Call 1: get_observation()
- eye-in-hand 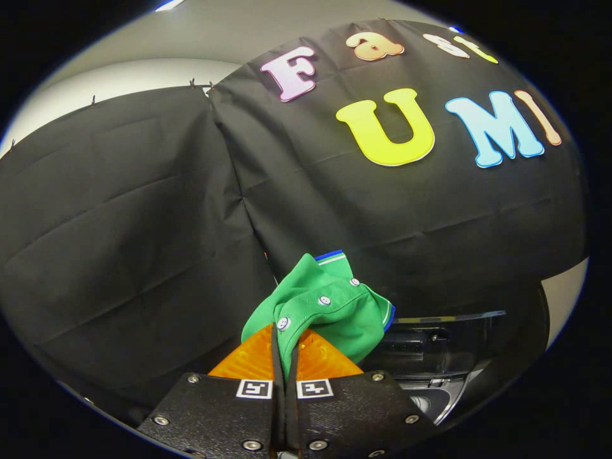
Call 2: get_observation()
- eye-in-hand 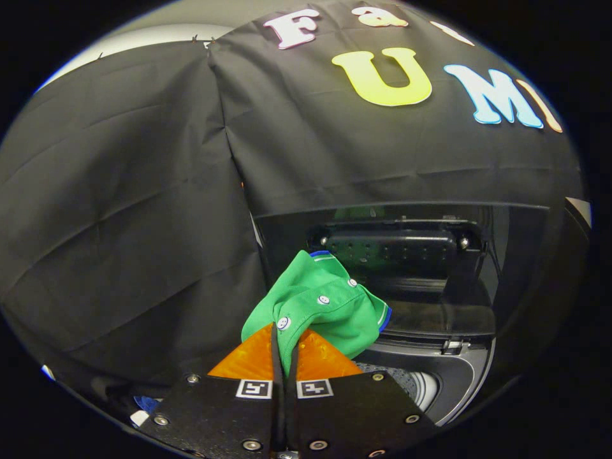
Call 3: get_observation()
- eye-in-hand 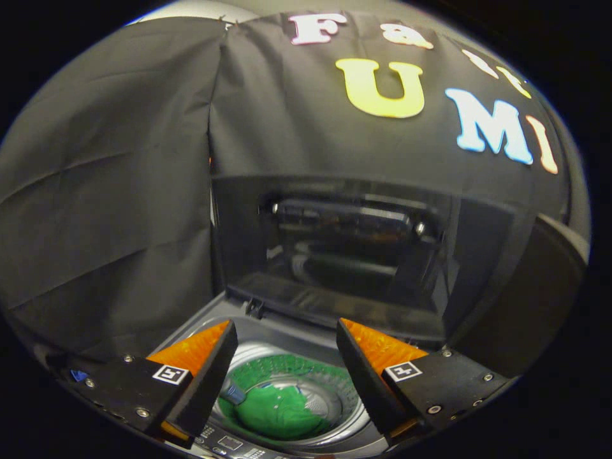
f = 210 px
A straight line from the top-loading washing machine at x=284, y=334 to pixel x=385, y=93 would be 845 millimeters long.
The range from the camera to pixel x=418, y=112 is 535 millimeters.
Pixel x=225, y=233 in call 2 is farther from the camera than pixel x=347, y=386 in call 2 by 614 millimeters.
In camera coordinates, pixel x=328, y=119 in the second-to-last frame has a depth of 612 millimeters.
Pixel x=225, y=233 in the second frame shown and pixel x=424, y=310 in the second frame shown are 628 millimeters apart.
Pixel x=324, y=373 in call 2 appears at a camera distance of 76 millimeters.
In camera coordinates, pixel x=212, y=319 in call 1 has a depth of 617 millimeters.
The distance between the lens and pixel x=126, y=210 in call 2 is 437 millimeters.
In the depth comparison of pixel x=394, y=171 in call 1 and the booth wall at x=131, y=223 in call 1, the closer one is the booth wall at x=131, y=223 in call 1.
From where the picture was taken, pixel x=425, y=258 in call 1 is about 668 millimeters away.
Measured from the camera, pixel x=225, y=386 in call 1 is 55 millimeters away.
